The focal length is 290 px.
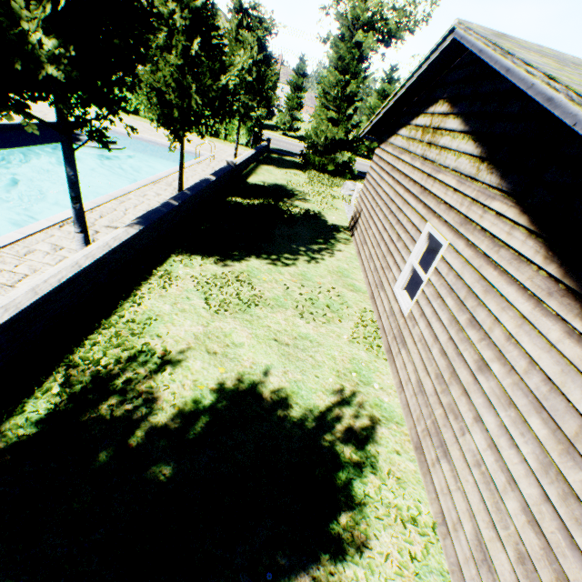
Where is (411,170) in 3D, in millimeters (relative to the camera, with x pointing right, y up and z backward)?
(2978, 2978, -7191)

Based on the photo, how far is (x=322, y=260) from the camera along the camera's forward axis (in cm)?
923

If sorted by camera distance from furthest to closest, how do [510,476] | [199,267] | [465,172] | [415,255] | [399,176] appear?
1. [399,176]
2. [199,267]
3. [415,255]
4. [465,172]
5. [510,476]

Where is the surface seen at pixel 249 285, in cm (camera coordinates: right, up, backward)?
(-100, 14, -703)

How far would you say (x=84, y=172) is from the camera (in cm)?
1527

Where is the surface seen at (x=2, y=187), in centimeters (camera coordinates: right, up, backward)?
(-1225, 438, -1234)

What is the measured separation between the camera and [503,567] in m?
2.64

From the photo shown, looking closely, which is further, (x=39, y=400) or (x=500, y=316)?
(x=39, y=400)

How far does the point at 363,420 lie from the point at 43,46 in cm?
700

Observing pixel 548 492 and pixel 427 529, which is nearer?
pixel 548 492

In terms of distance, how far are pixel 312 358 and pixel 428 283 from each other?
248 centimetres

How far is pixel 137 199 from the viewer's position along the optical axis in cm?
965

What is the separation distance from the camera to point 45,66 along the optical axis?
3.70 metres

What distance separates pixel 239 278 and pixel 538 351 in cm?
575

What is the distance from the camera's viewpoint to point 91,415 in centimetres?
365

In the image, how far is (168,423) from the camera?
12.5 feet

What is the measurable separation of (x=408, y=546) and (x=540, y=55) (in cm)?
658

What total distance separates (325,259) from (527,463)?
285 inches

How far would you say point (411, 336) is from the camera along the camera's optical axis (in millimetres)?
5234

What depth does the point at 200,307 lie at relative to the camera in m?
5.89

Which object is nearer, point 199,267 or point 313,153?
point 199,267

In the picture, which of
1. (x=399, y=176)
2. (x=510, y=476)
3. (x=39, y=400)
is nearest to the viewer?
(x=510, y=476)

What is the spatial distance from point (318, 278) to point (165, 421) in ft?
17.6
